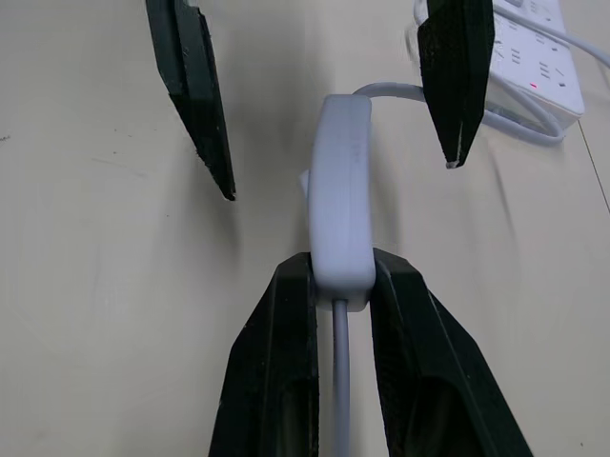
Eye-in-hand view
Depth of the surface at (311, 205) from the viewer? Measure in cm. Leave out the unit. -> 8.5
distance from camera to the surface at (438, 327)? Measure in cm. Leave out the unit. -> 6.6
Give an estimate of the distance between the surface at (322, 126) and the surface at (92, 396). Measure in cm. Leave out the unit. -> 11.8
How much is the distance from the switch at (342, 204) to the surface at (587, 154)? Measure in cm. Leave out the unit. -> 29.8
